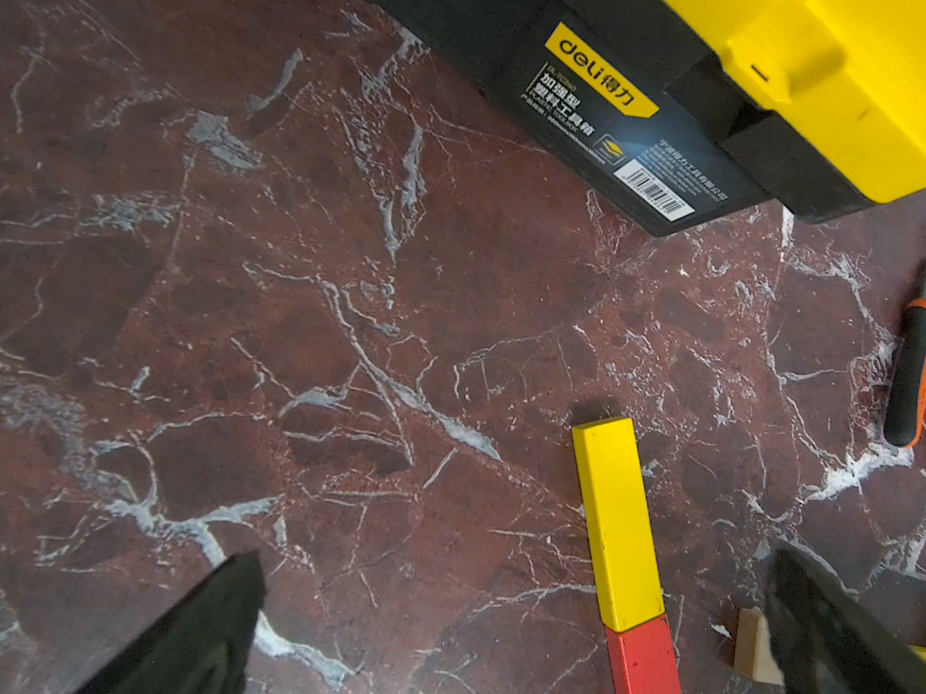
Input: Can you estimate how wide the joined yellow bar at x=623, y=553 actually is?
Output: 3.2 cm
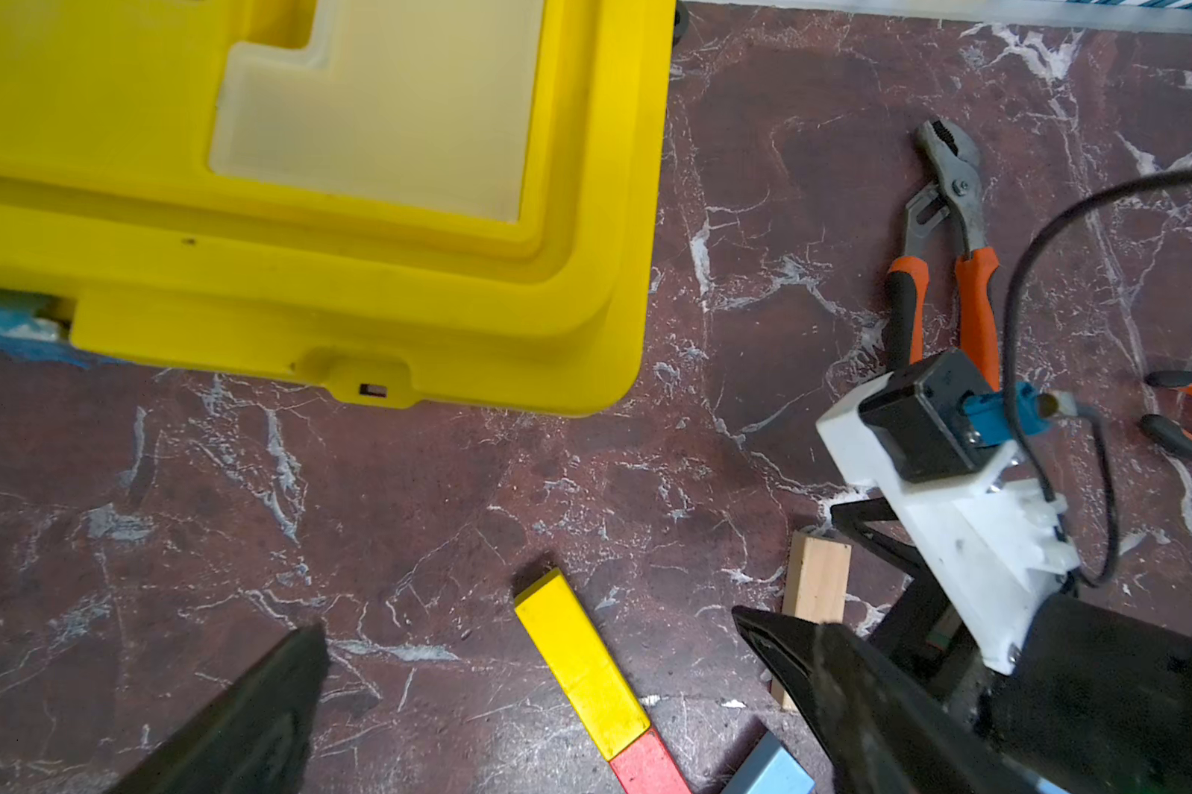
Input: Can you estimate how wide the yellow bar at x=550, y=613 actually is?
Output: 2.9 cm
